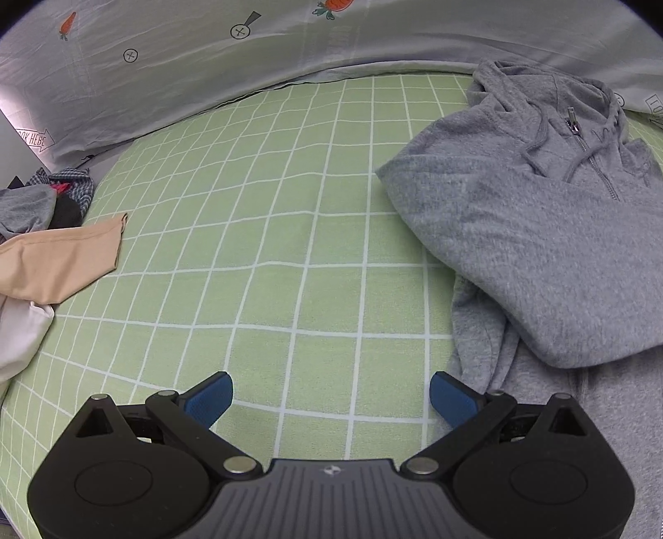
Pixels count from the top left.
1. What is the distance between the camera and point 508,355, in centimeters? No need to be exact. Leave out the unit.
13
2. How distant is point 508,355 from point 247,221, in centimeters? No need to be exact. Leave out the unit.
20
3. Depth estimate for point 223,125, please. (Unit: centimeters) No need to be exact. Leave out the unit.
35
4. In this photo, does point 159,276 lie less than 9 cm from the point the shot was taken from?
no
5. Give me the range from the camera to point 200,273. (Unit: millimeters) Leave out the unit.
218
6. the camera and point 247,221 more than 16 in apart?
no
